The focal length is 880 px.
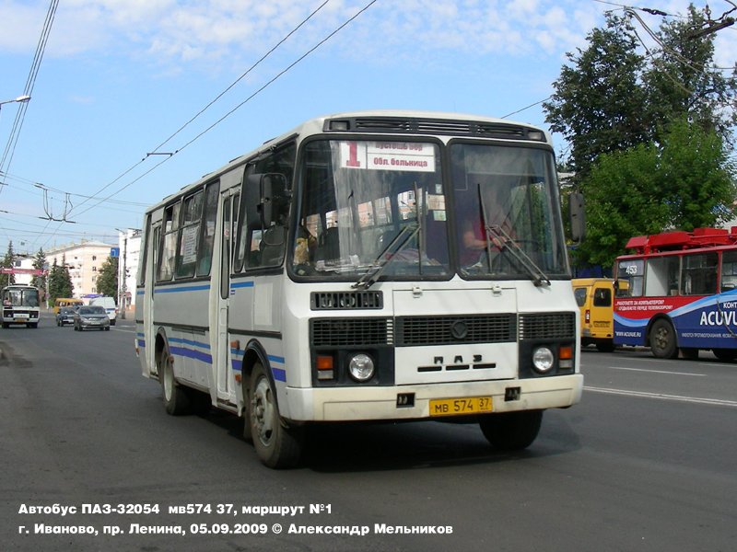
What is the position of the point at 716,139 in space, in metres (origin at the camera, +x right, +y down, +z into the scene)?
(12.49, -4.91, 31.78)

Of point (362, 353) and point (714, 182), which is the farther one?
point (714, 182)

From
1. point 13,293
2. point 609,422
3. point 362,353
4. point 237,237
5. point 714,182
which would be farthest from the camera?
point 13,293

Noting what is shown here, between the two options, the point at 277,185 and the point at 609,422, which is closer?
the point at 277,185

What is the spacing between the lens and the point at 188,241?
34.4ft

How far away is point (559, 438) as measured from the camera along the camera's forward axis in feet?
29.6

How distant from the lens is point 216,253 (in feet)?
30.1

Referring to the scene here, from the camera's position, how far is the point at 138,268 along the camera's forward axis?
13914mm

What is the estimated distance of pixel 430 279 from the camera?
6.84m

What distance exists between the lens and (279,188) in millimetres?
7016

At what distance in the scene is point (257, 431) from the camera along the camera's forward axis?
766 cm

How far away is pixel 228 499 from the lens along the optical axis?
6.44m

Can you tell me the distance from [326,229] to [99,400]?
26.3 ft

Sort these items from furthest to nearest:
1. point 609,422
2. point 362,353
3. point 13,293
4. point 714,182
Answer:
point 13,293 → point 714,182 → point 609,422 → point 362,353

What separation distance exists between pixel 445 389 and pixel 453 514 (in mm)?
1182

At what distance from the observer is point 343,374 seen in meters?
6.58

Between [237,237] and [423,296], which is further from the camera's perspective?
[237,237]

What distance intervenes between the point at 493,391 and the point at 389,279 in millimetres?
1218

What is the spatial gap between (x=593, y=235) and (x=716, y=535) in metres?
29.0

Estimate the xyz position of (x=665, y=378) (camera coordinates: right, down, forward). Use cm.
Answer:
(537, 186, 1599)

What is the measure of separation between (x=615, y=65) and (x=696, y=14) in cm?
415

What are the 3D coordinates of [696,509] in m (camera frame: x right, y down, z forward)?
(2.22, 1.59, 6.01)

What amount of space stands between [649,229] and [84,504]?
28.4 m
